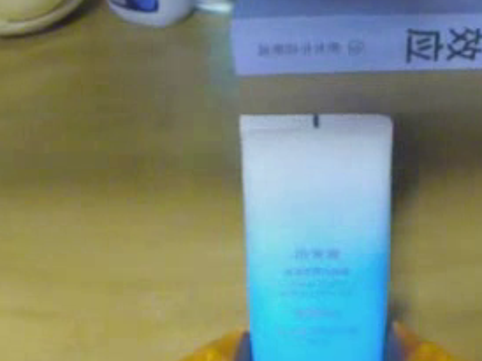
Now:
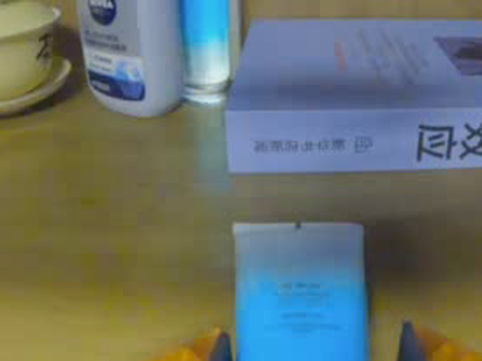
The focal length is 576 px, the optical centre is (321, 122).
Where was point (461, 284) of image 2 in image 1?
[437, 173]
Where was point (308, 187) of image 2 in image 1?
[308, 86]
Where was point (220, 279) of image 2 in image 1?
[232, 172]
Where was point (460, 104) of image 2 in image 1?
[447, 11]
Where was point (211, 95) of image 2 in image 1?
[220, 4]
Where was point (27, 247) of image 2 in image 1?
[59, 150]
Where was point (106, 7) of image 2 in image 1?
out of view
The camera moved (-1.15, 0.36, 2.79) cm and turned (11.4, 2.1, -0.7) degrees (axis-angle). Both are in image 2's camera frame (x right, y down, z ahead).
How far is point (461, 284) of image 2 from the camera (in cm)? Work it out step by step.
In image 1: (437, 173)
Lens distortion: too large to triangulate
Depth: about 18.8 cm
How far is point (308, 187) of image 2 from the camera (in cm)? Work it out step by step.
In image 1: (308, 86)
Lens distortion: too large to triangulate
Depth: about 24.9 cm
